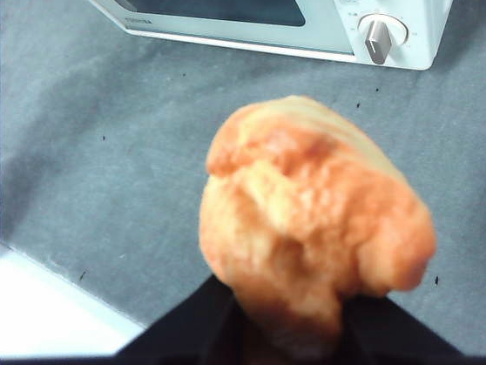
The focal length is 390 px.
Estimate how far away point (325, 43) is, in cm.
34.6
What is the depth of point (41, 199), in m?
0.482
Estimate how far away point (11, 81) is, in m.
0.592
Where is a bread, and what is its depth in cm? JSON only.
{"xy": [313, 218], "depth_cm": 7.6}
